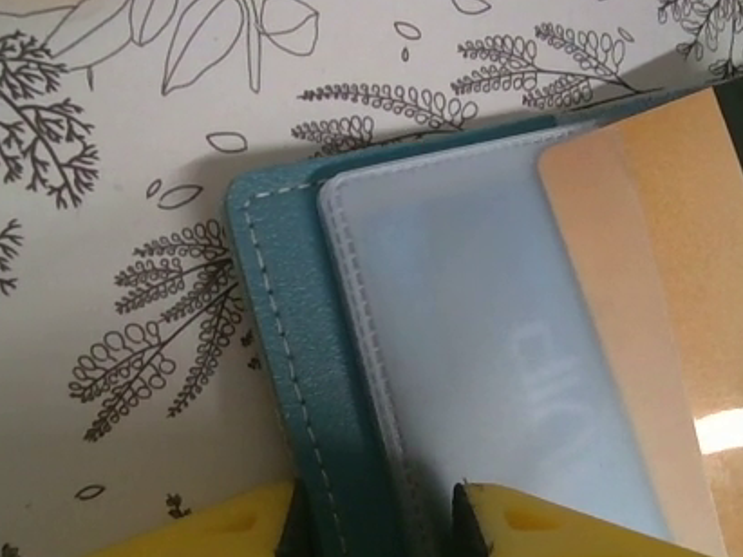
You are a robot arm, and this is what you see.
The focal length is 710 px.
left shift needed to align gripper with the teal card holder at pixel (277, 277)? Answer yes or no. Yes.
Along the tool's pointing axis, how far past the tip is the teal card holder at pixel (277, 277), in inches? 0.5 inches.
